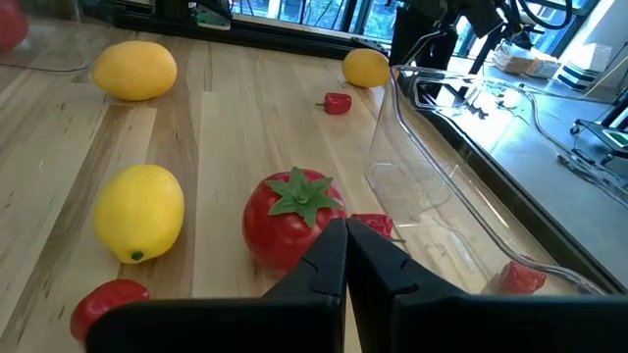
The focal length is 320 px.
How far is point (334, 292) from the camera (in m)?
0.059
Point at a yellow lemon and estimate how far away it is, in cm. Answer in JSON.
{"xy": [138, 209], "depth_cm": 18.6}
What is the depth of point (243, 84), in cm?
42.8
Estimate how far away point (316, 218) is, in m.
0.187
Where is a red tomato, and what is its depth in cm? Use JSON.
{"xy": [14, 24], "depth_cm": 31.8}
